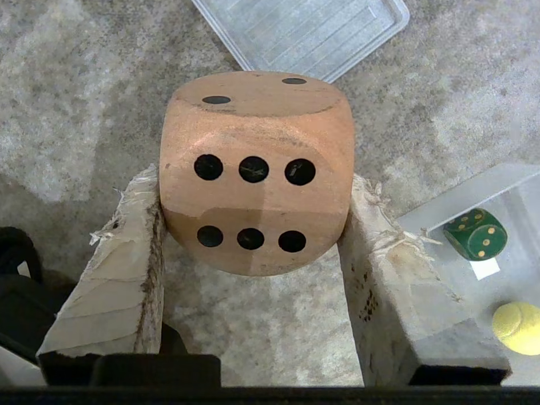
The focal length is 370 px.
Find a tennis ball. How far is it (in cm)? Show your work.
Location: (524, 328)
Edge pixels: (513, 351), (535, 306)
Apparent size = sqrt((535 - 513)^2 + (351 - 306)^2) = 50 px
Real size ≈ 6.6 cm
Distance from the camera = focal length * real size / apparent size = 370 * 6.6 / 50 = 48.8 cm
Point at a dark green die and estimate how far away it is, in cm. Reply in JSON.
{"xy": [475, 233], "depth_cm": 42.5}
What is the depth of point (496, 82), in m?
0.418
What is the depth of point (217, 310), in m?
0.517
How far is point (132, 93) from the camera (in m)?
0.456
